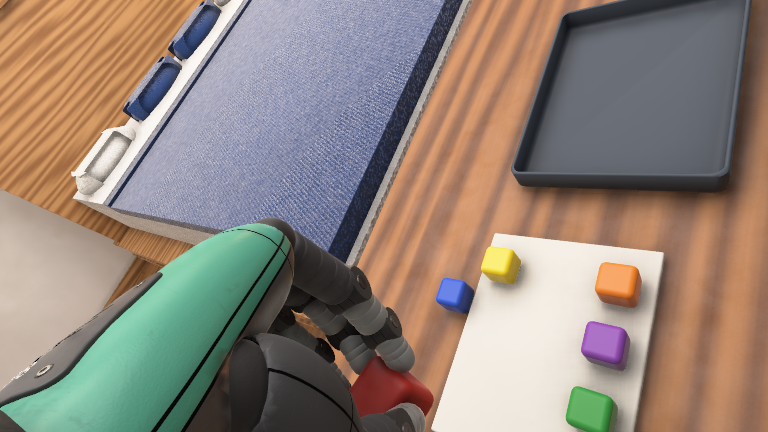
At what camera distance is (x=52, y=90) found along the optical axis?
81.30 inches

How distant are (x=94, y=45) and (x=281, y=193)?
187.6 centimetres

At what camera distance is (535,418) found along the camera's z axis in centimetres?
33.0

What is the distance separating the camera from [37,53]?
6.599ft

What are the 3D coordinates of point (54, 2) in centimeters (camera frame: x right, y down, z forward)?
(-162.4, -105.2, 204.4)

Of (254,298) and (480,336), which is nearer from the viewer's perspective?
(254,298)

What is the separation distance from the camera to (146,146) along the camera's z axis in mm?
1877

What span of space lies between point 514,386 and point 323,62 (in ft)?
3.928

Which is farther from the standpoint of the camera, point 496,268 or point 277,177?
point 277,177

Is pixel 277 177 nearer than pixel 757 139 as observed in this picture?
No

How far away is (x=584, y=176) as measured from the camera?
391 mm

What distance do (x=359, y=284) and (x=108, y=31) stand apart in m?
2.717

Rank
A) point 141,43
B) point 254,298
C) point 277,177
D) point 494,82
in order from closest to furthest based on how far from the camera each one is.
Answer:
point 254,298, point 494,82, point 277,177, point 141,43

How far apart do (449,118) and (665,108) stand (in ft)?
0.833

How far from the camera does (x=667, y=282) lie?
33.3 centimetres

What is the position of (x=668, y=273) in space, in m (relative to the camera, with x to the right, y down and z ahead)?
(0.230, 0.047, 0.336)

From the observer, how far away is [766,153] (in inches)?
13.37

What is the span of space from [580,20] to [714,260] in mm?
334

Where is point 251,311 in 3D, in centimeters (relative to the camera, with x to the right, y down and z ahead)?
(-3.2, 2.3, 10.1)

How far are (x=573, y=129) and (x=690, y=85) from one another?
108 mm

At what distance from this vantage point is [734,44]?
39.7 cm

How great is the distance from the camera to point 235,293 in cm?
10.0

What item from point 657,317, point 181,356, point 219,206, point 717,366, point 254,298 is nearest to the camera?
point 181,356
